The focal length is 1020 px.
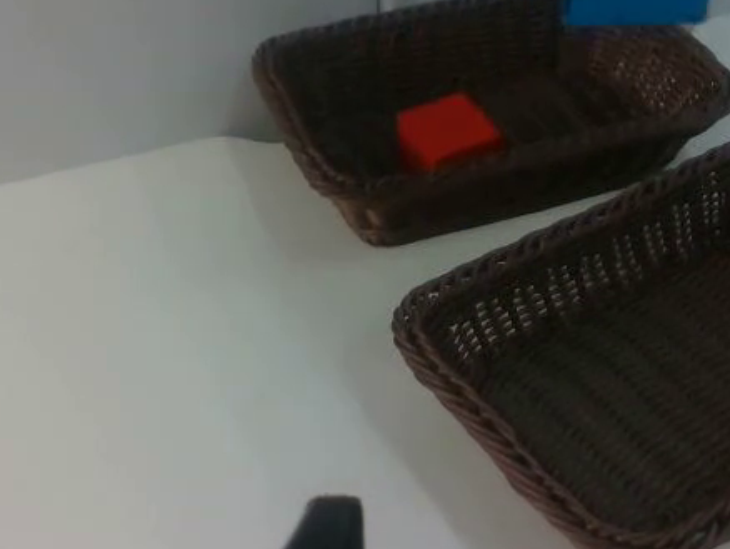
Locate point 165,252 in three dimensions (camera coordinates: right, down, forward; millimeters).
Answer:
(-127, -14, 658)

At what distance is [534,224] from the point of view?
665mm

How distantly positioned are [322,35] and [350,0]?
35mm

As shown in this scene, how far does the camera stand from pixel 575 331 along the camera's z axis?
57.5 centimetres

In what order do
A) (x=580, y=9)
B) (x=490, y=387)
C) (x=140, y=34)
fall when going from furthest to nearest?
(x=140, y=34) → (x=490, y=387) → (x=580, y=9)

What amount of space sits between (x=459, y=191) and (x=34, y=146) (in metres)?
0.295

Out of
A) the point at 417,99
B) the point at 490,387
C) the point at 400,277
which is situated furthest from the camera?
the point at 417,99

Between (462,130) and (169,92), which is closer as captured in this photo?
(462,130)

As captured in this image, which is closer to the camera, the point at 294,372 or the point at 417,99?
the point at 294,372

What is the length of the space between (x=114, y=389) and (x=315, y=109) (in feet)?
0.856

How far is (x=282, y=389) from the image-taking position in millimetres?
567

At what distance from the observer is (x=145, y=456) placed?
535 mm

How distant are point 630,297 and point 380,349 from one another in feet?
0.490

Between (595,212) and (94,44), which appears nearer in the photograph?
(595,212)

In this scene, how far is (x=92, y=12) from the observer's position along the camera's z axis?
656 millimetres

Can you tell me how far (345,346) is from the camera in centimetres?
59.0

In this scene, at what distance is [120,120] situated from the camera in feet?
2.339

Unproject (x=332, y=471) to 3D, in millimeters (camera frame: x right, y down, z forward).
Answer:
(-17, 101, 524)

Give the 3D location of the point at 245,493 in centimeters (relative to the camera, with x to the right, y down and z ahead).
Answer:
(-6.0, 11.0, 51.6)

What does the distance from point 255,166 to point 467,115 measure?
0.164m

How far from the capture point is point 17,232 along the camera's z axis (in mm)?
676

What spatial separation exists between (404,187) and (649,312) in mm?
159

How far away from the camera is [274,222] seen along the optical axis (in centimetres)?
67.6
